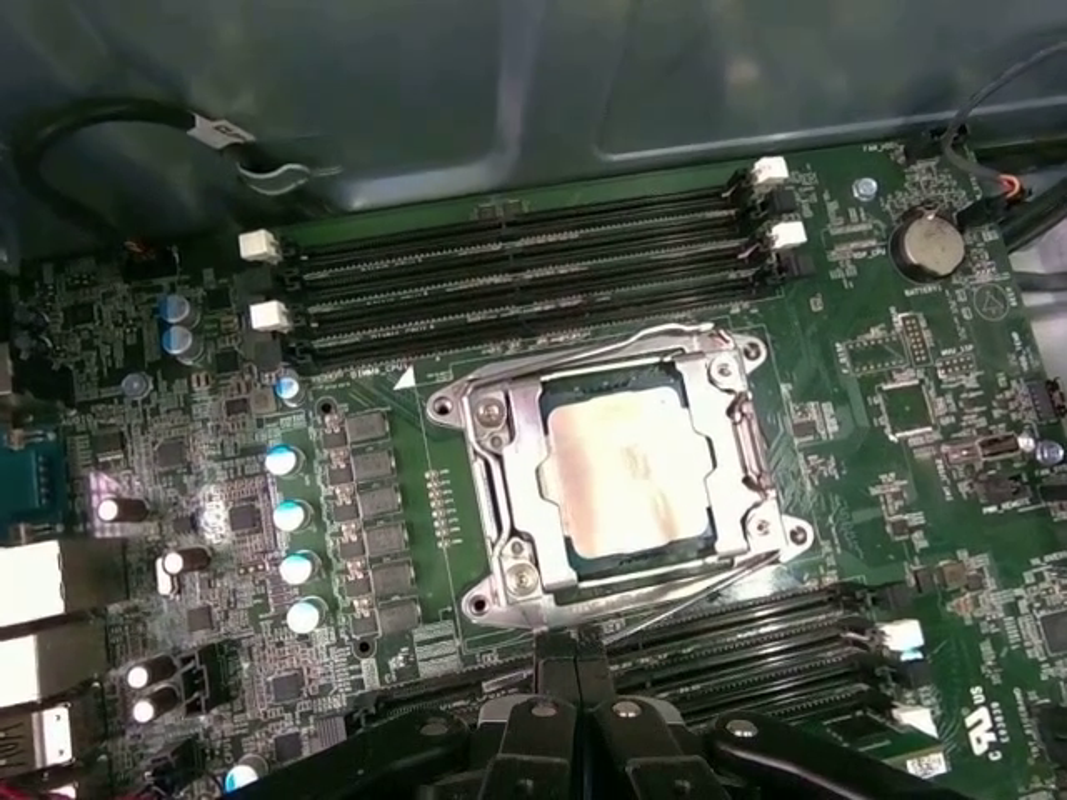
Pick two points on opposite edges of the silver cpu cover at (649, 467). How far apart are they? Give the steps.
Actual size ≈ 8.2 cm
Endpoints: (481, 506), (760, 442)
Size in pixels = √((760 − 481)² + (506 − 442)²) = 286 px
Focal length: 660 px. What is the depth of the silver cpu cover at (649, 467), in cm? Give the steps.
Depth = focal length × actual size ÷ size in pixels = 660 × 8.2 ÷ 286 = 18.9 cm
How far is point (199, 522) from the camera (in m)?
0.177
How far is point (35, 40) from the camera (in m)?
0.119
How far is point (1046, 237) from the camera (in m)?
0.238
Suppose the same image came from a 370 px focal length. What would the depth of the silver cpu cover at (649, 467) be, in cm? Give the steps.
Depth = focal length × actual size ÷ size in pixels = 370 × 8.2 ÷ 286 = 10.6 cm
